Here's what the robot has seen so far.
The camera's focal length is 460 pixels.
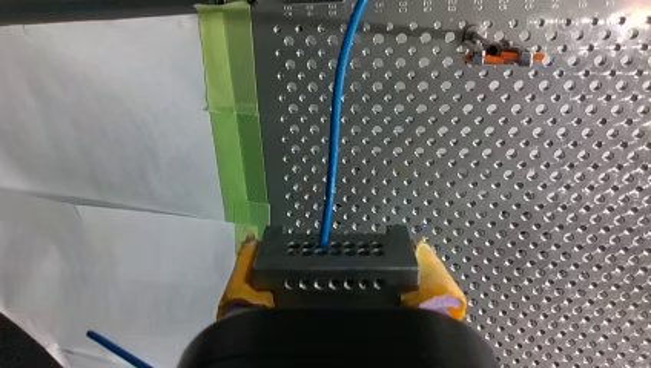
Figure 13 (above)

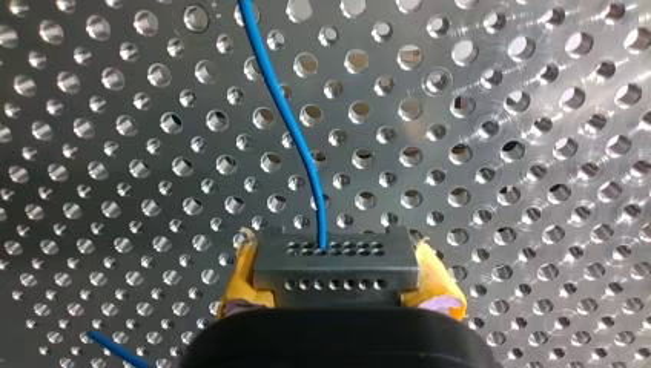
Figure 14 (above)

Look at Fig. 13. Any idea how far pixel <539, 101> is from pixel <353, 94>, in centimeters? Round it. about 16 centimeters
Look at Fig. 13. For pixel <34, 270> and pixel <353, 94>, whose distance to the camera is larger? pixel <34, 270>
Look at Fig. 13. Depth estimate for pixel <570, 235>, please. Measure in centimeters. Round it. about 44 centimeters
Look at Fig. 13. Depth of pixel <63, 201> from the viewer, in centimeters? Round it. about 54 centimeters
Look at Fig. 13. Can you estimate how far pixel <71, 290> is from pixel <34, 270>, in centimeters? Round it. about 5 centimeters
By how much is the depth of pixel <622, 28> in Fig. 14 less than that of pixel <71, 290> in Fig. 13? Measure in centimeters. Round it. 44 centimeters
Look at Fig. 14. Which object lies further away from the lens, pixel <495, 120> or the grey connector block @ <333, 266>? pixel <495, 120>
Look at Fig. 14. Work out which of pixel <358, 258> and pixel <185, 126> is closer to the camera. pixel <358, 258>
